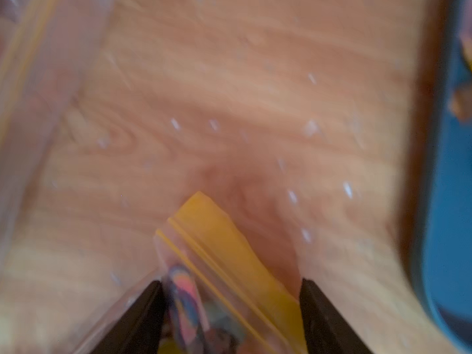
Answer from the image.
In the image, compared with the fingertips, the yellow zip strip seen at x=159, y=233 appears higher.
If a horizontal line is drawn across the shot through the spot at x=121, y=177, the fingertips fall below it.
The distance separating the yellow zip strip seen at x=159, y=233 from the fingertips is 4 centimetres.
